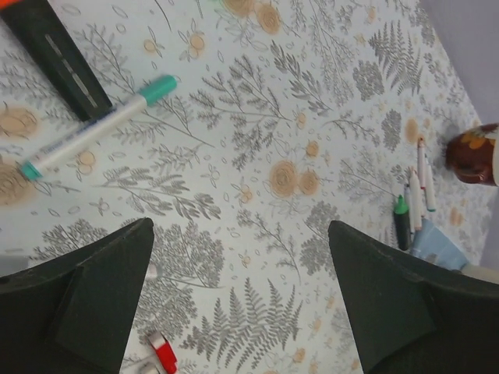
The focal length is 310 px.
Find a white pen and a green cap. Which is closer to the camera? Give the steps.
White pen: pixel (52, 155), depth ≈ 19.4 cm
Green cap: pixel (165, 85), depth ≈ 23.3 cm
Compare the depths: 19.4 < 23.3
Closer: white pen
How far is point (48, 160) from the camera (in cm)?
19.2
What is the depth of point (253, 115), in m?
0.297
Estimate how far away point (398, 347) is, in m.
0.082
